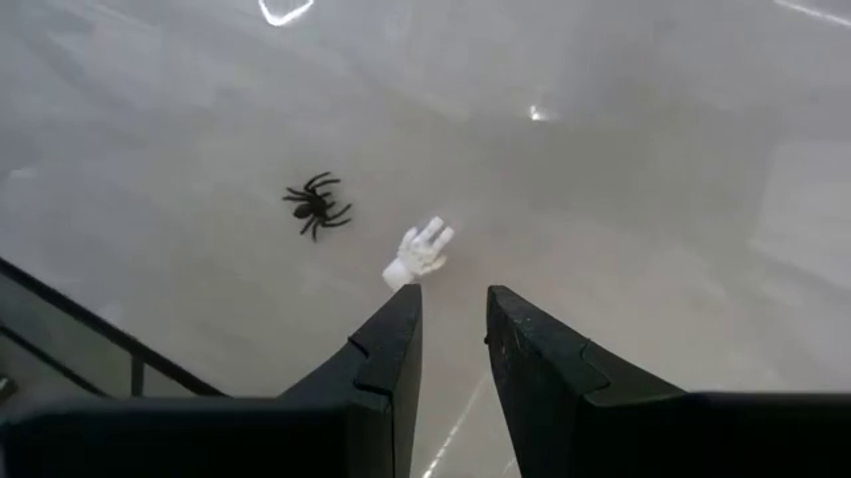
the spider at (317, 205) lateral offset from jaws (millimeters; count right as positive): -58
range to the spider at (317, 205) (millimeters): 190
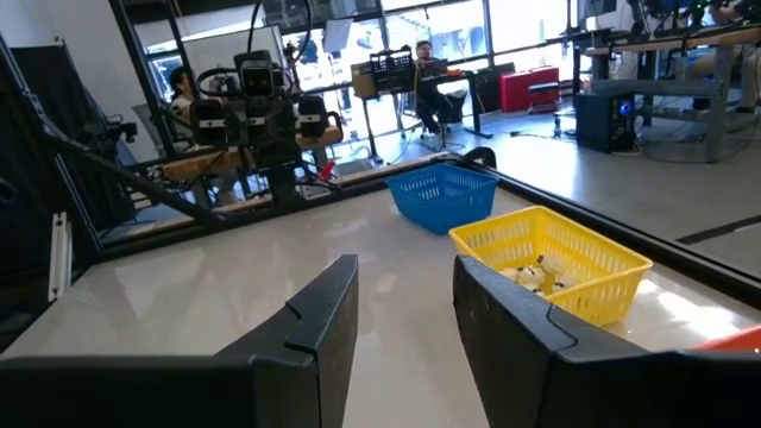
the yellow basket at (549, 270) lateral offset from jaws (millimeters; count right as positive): 158
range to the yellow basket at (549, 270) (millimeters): 381
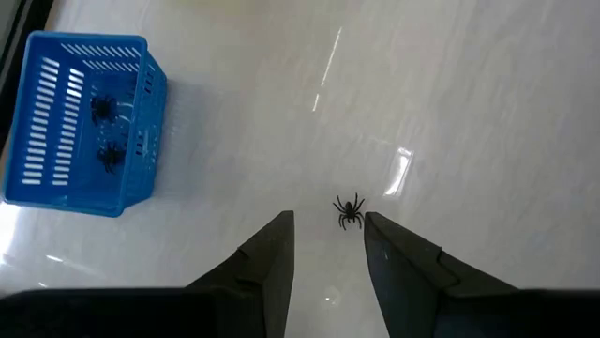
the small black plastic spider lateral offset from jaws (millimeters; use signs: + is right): 33
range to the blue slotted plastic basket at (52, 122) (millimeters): 286
